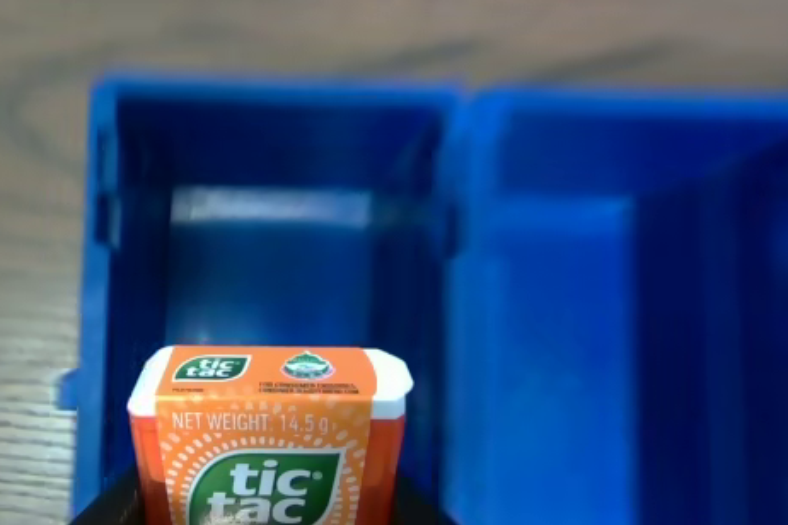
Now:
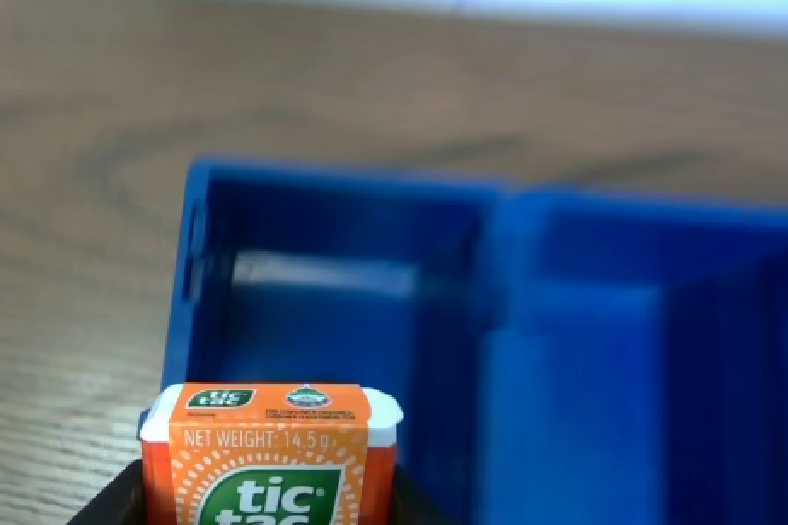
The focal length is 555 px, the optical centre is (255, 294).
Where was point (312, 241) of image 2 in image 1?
[250, 169]
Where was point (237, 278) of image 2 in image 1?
[176, 220]
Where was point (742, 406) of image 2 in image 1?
[722, 320]
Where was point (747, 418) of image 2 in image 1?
[727, 332]
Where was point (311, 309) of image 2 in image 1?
[256, 247]
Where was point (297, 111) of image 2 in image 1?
[227, 21]
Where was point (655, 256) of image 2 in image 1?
[633, 161]
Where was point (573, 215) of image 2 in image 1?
[543, 117]
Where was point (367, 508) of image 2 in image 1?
on the gripper
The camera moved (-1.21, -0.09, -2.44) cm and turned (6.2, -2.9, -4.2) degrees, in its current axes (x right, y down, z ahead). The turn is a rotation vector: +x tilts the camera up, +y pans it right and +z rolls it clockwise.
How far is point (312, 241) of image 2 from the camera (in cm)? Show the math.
Match in image 1: (250, 169)
Lens distortion: small
Corrected for the turn = (250, 169) rotated by (-6.2, 2.9, 4.2) degrees = (285, 232)
Disparity in x = 285 - 312 = -27 px
Pixels from centre = 285 - 255 = 30 px
Depth = (focal length · move right - pixels from centre · move ahead) / disparity = (555 · (-1.21) - 30 · (-2.44)) / (-27) = (-671.55 - (-73.2)) / (-27) = -598.35 / (-27) = 22.2 cm
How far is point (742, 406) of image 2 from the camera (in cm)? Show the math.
Match in image 1: (722, 320)
Lens distortion: small
Corrected for the turn = (722, 320) rotated by (-6.2, 2.9, 4.2) degrees = (774, 421)
Disparity in x = 774 - 742 = 32 px
Pixels from centre = 774 - 255 = 519 px
Depth = (focal length · move right - pixels from centre · move ahead) / disparity = (555 · (-1.21) - 519 · (-2.44)) / 32 = (-671.55 - (-1266.36)) / 32 = 594.81 / 32 = 18.6 cm
